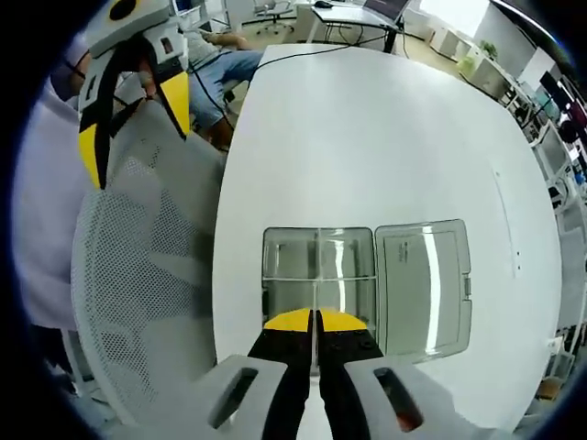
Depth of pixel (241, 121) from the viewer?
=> 12.0 inches
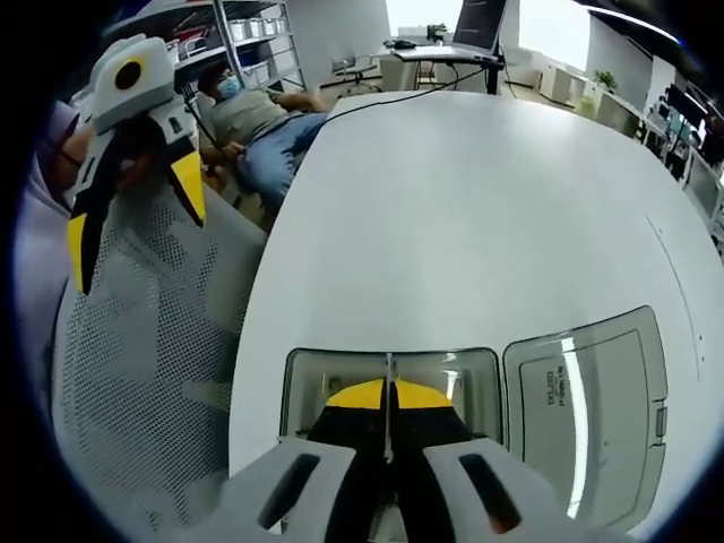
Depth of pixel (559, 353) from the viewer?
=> 4.1 inches
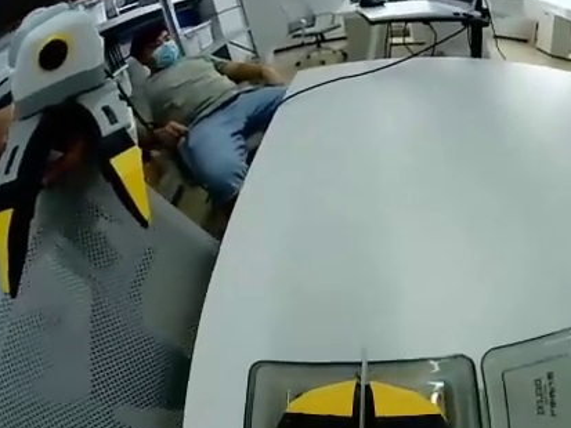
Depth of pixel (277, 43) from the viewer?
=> 161.7 inches
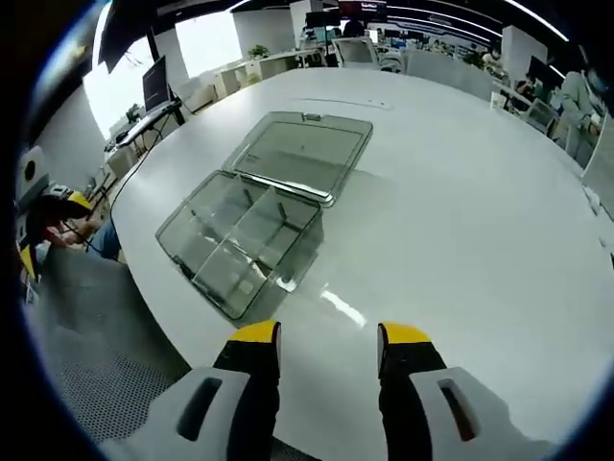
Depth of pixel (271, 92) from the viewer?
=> 23.7 inches
